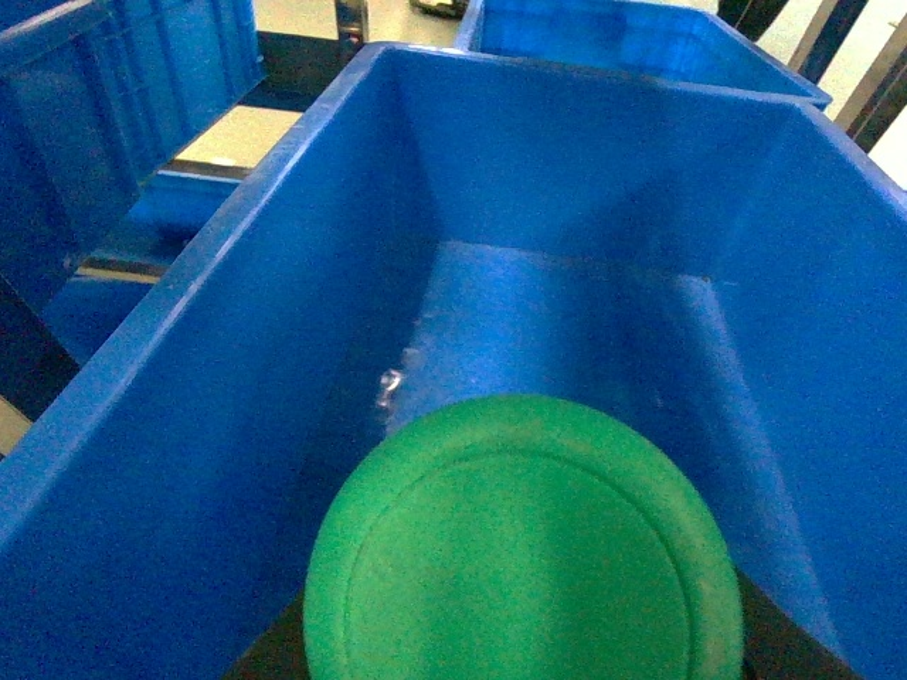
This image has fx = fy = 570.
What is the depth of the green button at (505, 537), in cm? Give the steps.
Physical size ≈ 4.9 cm
Opposite edges: (318, 537), (722, 537)
Apparent size = 722 - 318 = 404 px
Distance from the camera = focal length * physical size / apparent size = 570 * 4.9 / 404 = 6.9 cm
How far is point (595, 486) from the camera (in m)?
0.066
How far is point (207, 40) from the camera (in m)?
0.674
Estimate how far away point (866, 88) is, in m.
0.786
